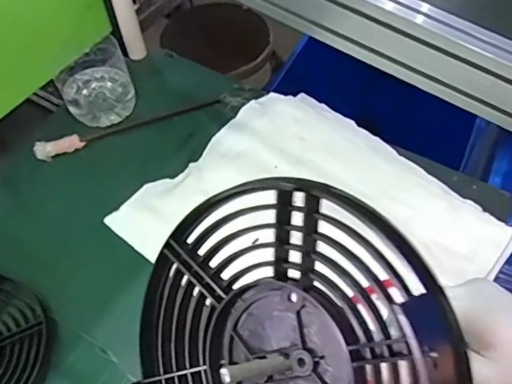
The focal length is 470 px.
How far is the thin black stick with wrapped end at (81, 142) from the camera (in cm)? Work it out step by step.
Edge pixels: (32, 148), (221, 103)
Actual span ≈ 26.7 cm
Apparent span = √((221 - 32)² + (148 - 103)²) = 194 px
Distance from the camera = focal length · actual span / apparent span = 470 · 26.7 / 194 = 64.7 cm
